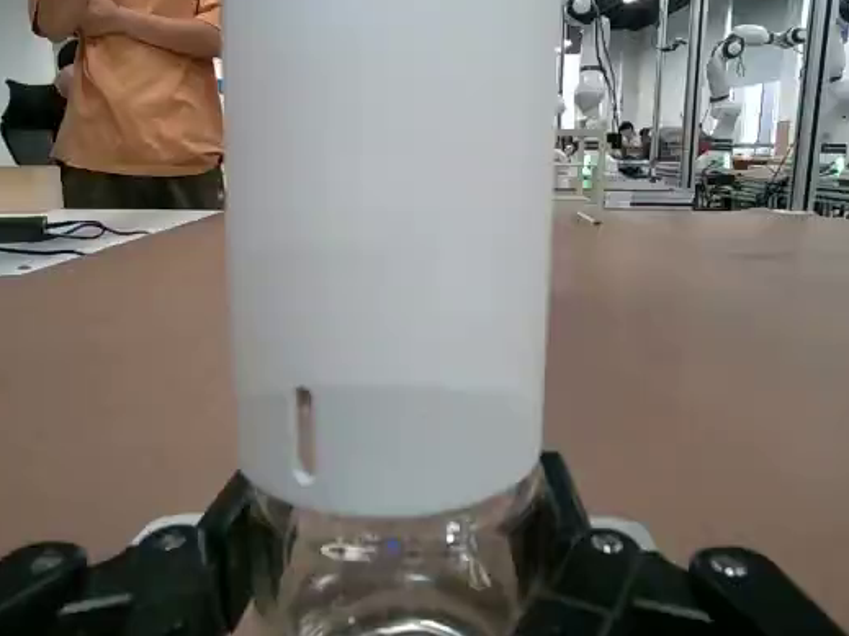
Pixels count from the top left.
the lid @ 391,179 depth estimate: 9.5 centimetres
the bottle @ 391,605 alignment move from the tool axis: left by 0.0 centimetres / down by 0.4 centimetres
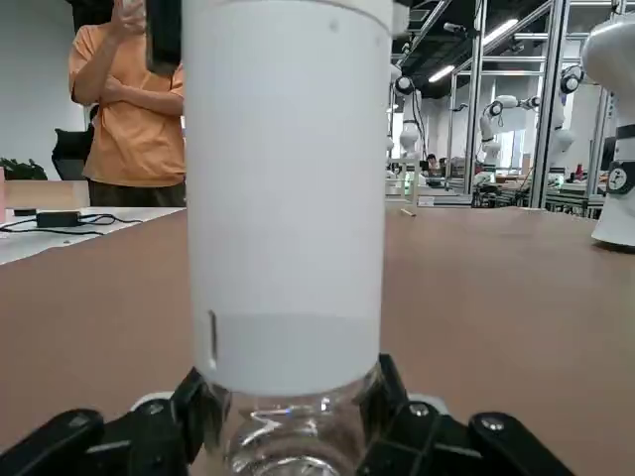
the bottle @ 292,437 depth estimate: 11.3 centimetres
